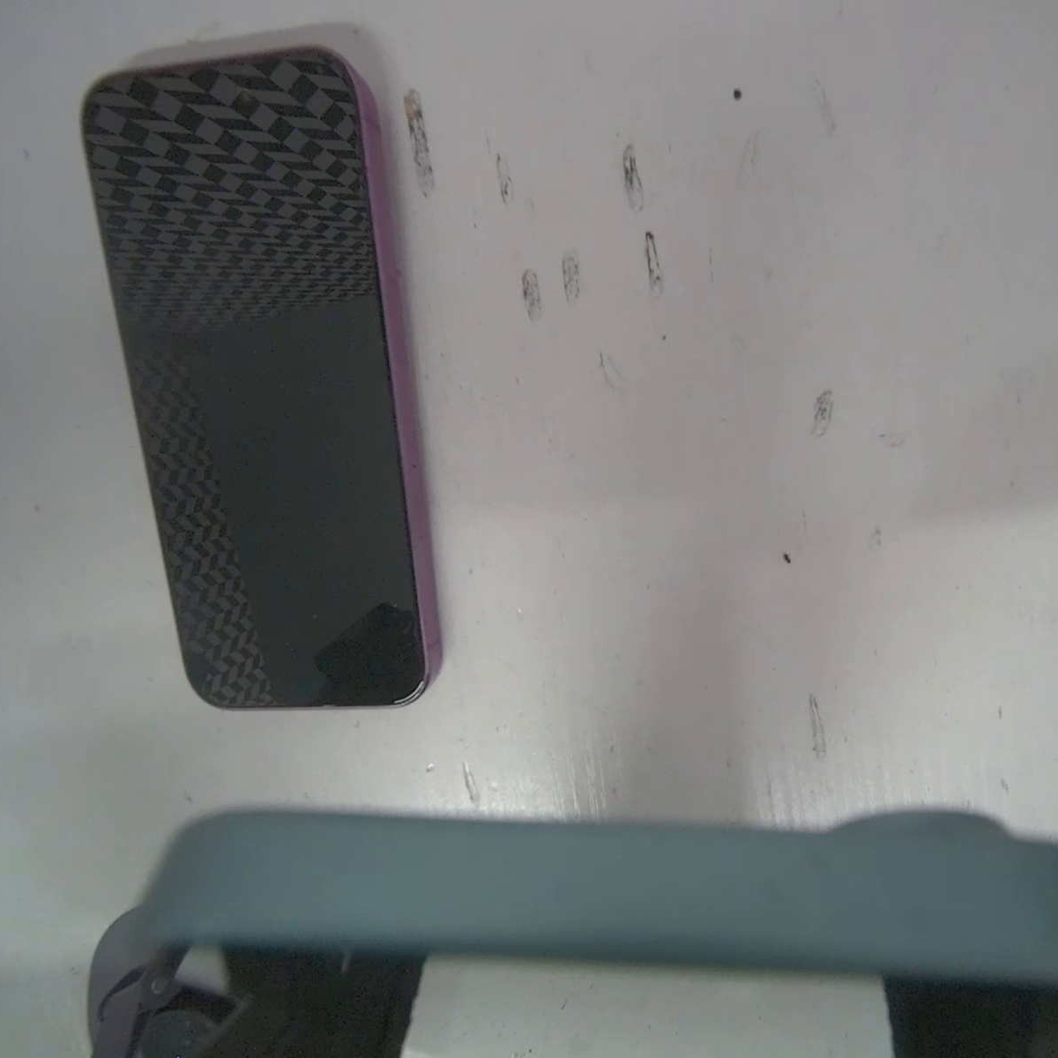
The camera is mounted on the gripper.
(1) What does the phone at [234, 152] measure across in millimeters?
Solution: That'd be about 74 millimetres.
